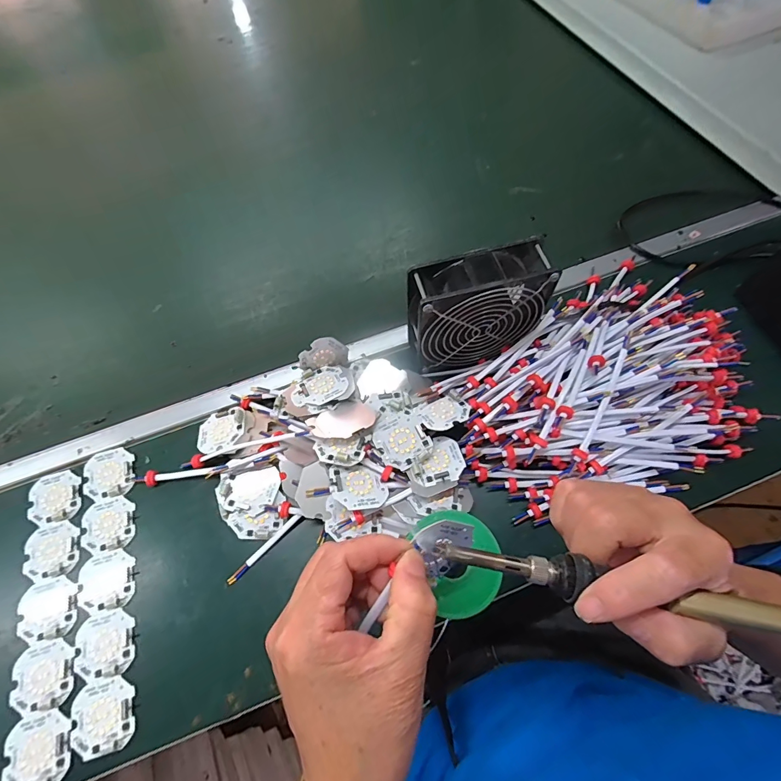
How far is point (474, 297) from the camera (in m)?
0.34
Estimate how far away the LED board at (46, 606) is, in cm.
33.8
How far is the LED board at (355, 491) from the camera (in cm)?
34.3
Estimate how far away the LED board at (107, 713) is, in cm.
30.4
